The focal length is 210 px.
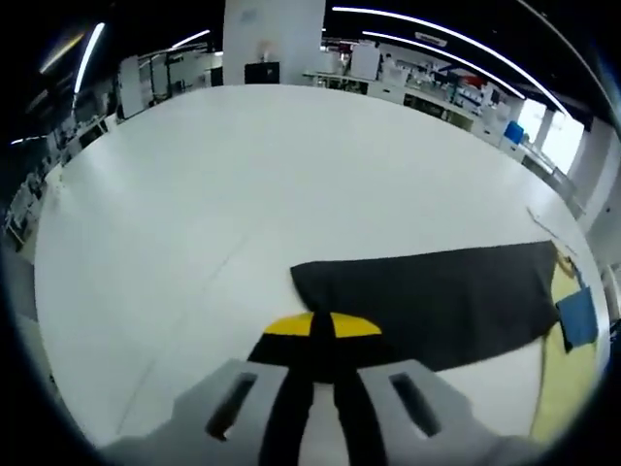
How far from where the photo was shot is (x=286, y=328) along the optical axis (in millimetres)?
93

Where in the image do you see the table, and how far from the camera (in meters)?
[243, 175], 0.233 meters

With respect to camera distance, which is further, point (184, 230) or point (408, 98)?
point (408, 98)

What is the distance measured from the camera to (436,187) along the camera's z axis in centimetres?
25.7

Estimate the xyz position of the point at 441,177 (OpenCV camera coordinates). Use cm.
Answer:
(20.1, -8.5, 28.5)

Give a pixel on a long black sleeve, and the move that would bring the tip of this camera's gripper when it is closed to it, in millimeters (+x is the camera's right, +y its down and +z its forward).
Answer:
[436,296], offset (93, 2, 9)

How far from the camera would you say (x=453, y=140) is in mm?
481

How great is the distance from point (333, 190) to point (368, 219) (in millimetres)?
54

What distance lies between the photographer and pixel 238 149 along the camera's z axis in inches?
11.26

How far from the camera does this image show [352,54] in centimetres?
152.6

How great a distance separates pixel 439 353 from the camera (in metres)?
0.10

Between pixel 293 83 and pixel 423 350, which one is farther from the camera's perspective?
pixel 293 83

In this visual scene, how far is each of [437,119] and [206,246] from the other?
901 mm

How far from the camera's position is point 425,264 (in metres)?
0.16

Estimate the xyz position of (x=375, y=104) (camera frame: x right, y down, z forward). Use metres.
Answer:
(0.211, -0.464, 0.640)

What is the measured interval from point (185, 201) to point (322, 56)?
2413mm

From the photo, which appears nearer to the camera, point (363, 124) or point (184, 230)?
point (184, 230)

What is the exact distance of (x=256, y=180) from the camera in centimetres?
22.7

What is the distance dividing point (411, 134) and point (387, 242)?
38.3 cm
